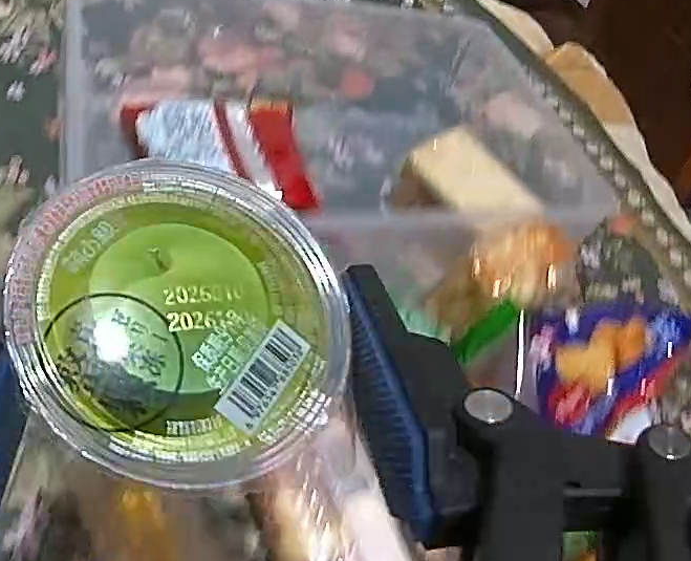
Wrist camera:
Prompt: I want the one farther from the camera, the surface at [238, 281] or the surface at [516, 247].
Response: The surface at [516, 247] is more distant.

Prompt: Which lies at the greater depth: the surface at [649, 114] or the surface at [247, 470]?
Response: The surface at [649, 114] is the farther one.

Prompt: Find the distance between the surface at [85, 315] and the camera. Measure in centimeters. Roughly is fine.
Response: I'd say 9 cm.

